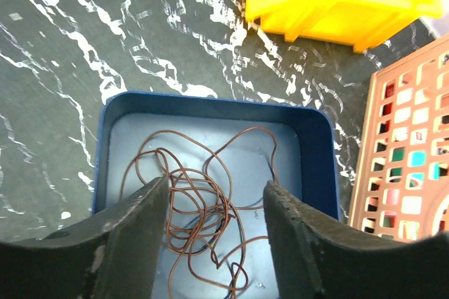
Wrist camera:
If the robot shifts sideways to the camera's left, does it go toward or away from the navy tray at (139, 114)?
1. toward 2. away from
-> 1
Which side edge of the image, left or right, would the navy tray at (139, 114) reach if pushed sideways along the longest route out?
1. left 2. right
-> 2
